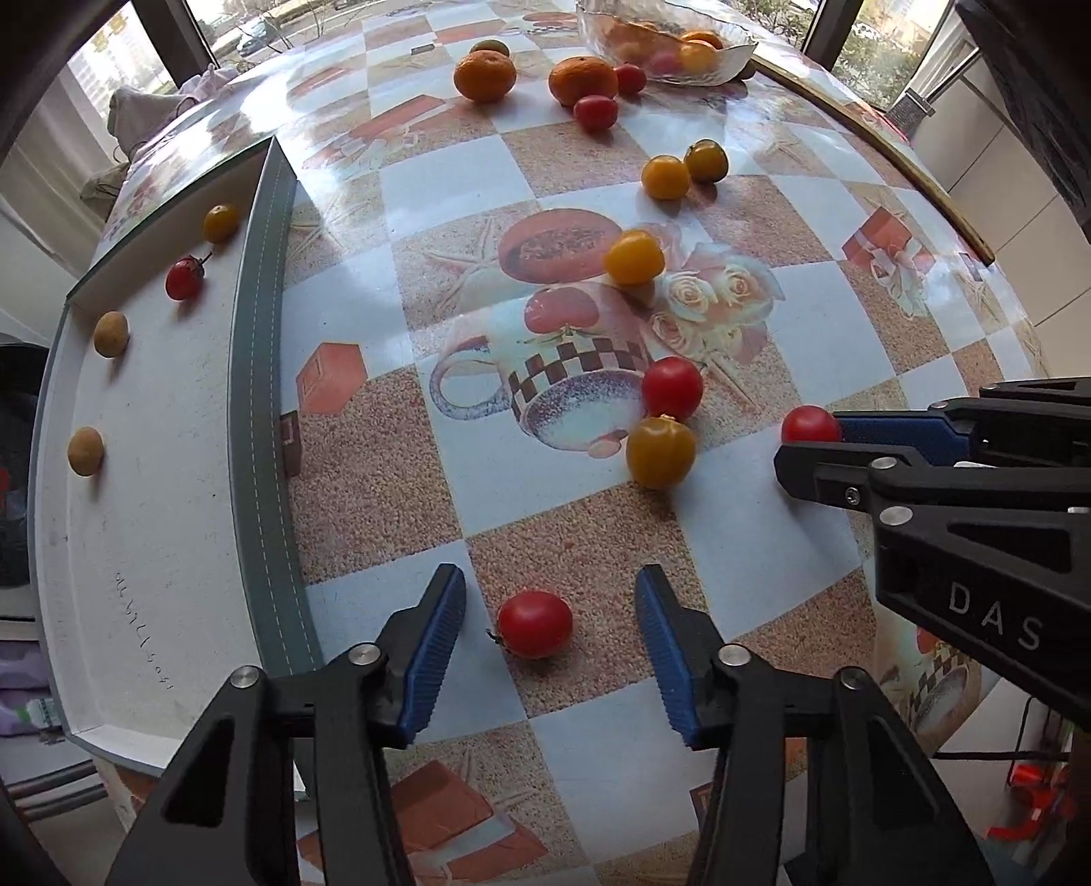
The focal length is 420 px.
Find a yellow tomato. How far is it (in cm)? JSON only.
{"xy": [665, 176], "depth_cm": 14.4}
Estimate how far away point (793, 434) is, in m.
0.12
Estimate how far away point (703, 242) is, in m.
0.15
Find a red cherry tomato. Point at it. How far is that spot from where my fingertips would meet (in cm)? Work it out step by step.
Where the fingertips would meet: pixel (549, 575), depth ≈ 13.1 cm
Red cherry tomato: pixel (536, 619), depth ≈ 10.9 cm
Ahead = object depth - fingertip depth = 10.9 - 13.1 = -2.2 cm
Right of the fingertips ≈ -0.3 cm
Down from the fingertips ≈ 0.7 cm
Total distance = √(ahead² + right² + down²) = √((-2.2)² + (-0.3)² + 0.7²) = 2.3 cm
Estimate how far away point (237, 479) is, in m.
0.10
